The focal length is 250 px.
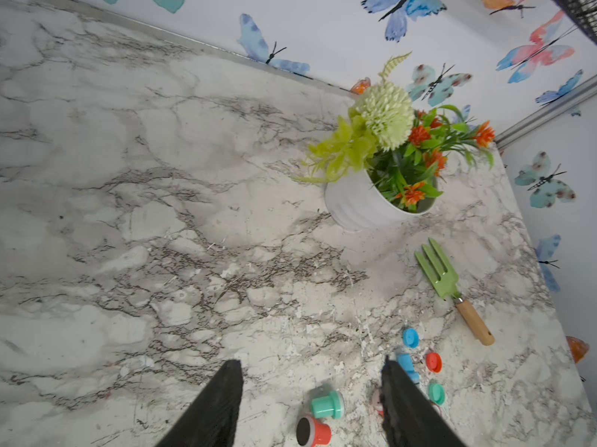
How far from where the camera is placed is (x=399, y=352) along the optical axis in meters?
0.359

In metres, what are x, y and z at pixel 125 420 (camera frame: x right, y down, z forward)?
(-0.151, 0.162, 0.223)

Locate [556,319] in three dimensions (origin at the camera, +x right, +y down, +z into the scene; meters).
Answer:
(0.619, 0.215, 0.571)

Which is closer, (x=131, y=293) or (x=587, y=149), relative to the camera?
(x=131, y=293)

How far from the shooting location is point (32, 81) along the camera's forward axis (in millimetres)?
275

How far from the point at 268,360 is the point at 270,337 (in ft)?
0.072

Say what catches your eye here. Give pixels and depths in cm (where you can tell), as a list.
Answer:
- teal cap (436, 392): 36.0 cm
- green hand fork (446, 287): 43.5 cm
- teal stamp (326, 404): 27.8 cm
- coral stamp (313, 431): 25.7 cm
- red cap (434, 362): 37.8 cm
- half-hidden blue stamp (406, 363)

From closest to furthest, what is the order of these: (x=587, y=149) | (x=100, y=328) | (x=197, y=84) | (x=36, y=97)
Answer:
(x=100, y=328), (x=36, y=97), (x=197, y=84), (x=587, y=149)

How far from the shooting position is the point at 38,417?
204mm

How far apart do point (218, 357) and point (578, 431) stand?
74.3 centimetres

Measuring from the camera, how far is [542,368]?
0.492 meters

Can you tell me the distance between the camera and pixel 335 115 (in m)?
0.453

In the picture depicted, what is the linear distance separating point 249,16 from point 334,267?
364 millimetres

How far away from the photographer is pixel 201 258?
28.8 cm

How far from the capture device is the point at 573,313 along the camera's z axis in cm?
60.3

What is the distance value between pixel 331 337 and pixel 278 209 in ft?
0.569

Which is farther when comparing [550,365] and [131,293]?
[550,365]

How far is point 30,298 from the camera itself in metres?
0.223
